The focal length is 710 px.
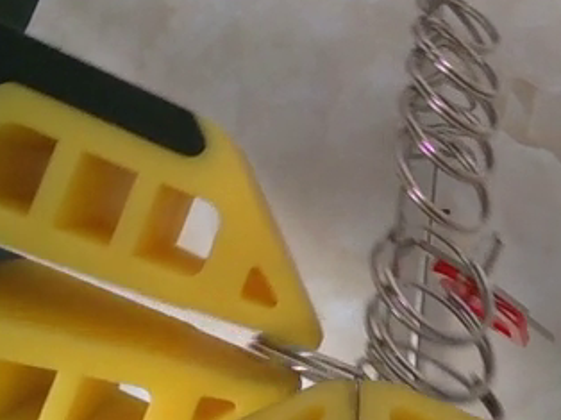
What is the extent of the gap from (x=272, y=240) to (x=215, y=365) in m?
0.019

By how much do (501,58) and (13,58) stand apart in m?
0.191

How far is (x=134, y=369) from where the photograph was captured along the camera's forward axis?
0.098m

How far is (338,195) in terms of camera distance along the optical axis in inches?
9.82

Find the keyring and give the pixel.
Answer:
(435, 161)

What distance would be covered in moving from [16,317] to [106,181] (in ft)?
0.068

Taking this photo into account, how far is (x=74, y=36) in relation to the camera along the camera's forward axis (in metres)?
0.323

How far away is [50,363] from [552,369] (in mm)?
159

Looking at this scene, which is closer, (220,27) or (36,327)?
(36,327)

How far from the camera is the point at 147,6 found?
0.312m

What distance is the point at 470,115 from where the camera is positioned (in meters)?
0.236

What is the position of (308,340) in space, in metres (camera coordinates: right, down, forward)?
(0.004, 0.020, 0.109)

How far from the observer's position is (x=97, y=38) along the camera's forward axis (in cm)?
31.7

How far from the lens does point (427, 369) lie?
21.4 cm

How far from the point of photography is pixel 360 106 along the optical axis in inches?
10.13

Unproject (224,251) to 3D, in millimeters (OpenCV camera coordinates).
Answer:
(-8, 6, 102)

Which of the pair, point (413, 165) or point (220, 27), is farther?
point (220, 27)

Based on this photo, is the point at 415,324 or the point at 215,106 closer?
the point at 415,324
